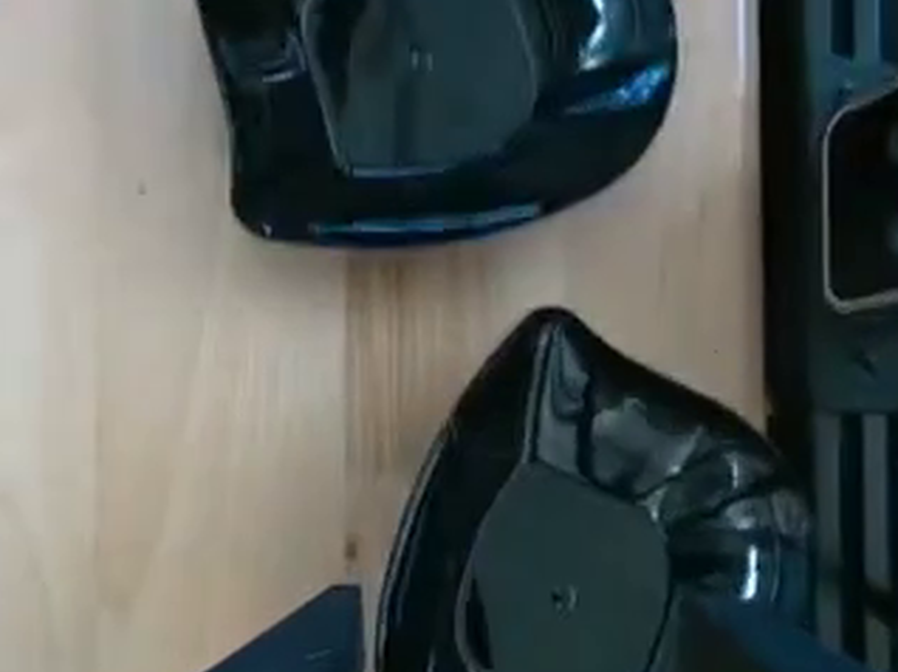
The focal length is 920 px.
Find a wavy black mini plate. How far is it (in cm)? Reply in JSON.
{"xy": [444, 74], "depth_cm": 14.4}
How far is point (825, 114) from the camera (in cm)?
18.7
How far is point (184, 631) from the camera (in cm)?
16.2
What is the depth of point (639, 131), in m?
0.154
